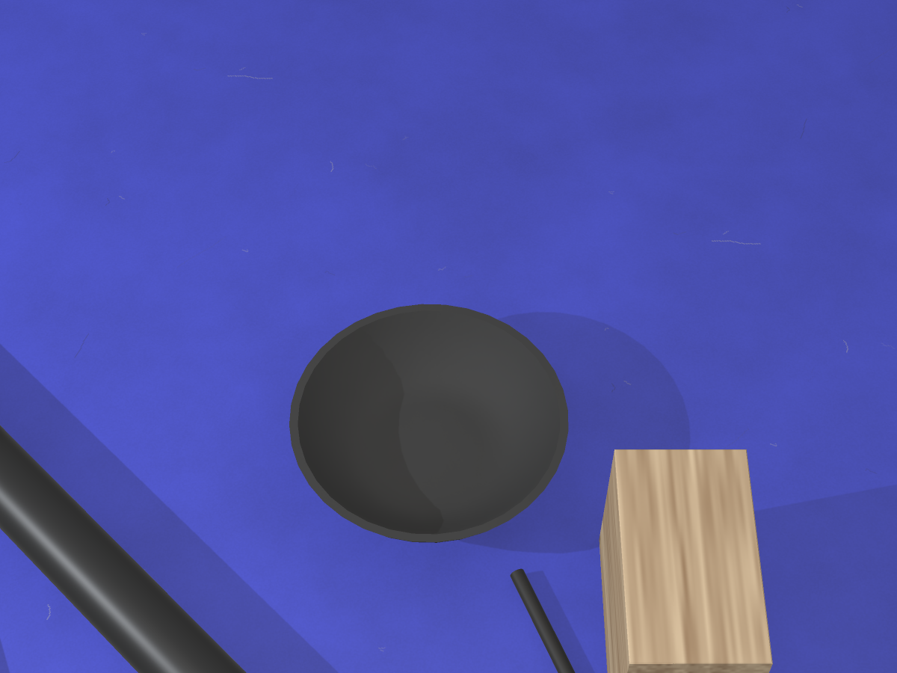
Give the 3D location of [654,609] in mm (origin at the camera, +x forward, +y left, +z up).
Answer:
(495, -62, -82)

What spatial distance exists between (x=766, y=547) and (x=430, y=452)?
4.88 inches

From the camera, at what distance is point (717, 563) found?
1.653ft

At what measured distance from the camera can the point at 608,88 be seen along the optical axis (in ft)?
2.30

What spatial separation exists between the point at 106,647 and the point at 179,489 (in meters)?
0.06

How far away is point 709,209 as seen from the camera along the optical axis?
663 millimetres

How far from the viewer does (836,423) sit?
1.988 feet

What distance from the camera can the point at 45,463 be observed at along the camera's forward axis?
595 mm

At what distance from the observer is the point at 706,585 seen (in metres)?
0.50

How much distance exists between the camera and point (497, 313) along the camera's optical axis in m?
0.63

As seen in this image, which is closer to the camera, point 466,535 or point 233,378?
point 466,535

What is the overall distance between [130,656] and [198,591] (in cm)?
4.1

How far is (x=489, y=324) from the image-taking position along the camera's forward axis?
60.0 centimetres

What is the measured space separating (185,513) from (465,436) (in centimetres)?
10.4

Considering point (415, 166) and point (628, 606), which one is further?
point (415, 166)

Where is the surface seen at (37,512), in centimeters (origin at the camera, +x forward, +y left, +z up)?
(55.5, 13.9, -6.0)

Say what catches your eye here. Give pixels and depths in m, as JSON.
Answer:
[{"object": "bowl", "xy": [428, 422], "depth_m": 0.601}]

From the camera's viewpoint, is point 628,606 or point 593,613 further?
point 593,613
